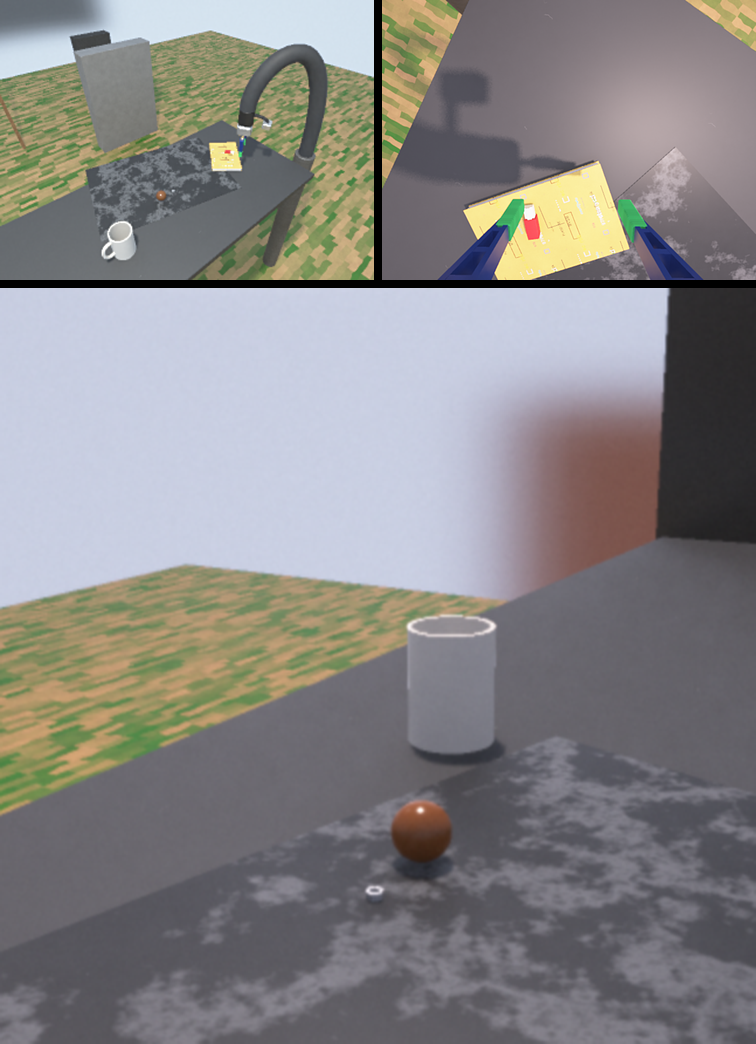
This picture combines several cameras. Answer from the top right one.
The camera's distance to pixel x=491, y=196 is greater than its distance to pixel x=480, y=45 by 3.1 centimetres.
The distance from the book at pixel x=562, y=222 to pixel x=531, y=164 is 8.8 centimetres.
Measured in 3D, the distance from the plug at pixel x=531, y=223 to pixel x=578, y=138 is 12.2 centimetres.
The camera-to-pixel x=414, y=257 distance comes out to 25.1 centimetres.
